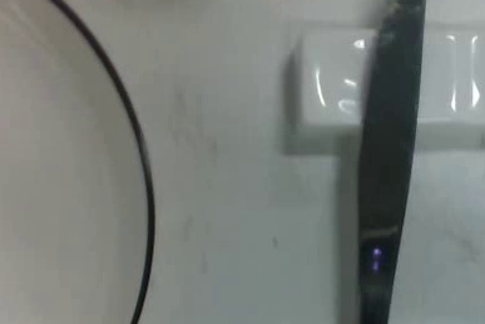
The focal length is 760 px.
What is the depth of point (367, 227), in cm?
24.4
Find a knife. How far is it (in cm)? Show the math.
Location: (392, 96)
Endpoints: (358, 225), (401, 230)
Apparent size = sqrt((401 - 358)^2 + (230 - 225)^2) = 43 px
True size ≈ 1.4 cm
Depth = focal length * true size / apparent size = 760 * 1.4 / 43 = 24.7 cm
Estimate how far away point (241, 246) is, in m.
0.249
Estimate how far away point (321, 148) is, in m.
0.253
